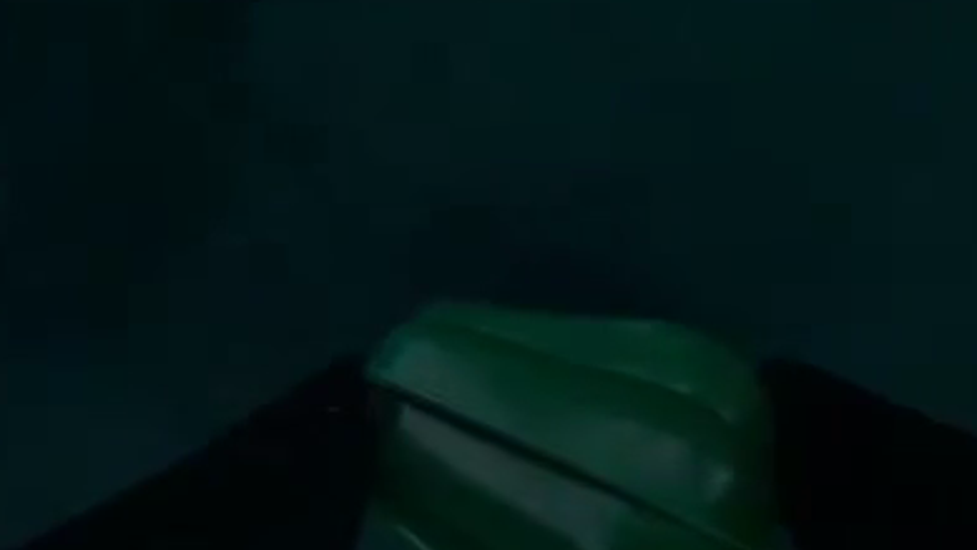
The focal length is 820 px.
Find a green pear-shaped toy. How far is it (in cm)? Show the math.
Position in the image: (576, 458)
Edges: (380, 504), (772, 504)
Size in the image = 772 - 380 = 392 px
True size: about 4.3 cm
Depth = focal length * true size / size in the image = 820 * 4.3 / 392 = 9.0 cm
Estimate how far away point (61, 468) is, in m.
0.112
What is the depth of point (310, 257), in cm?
10.5
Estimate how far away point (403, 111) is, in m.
0.098
